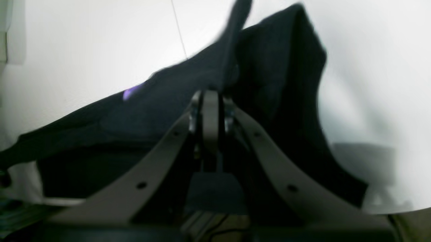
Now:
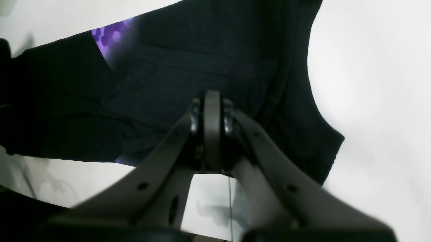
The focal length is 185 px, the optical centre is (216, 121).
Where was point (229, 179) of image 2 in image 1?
hidden
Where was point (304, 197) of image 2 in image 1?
on the gripper
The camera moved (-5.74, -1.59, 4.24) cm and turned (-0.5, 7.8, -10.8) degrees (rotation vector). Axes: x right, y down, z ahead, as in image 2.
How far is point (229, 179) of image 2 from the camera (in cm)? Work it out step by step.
In image 1: hidden, so can't triangulate
Depth by eye ≈ 19.7 cm
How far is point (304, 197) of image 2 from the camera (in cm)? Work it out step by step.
In image 1: it moves with the camera, so can't triangulate
Depth by eye ≈ 5.5 cm
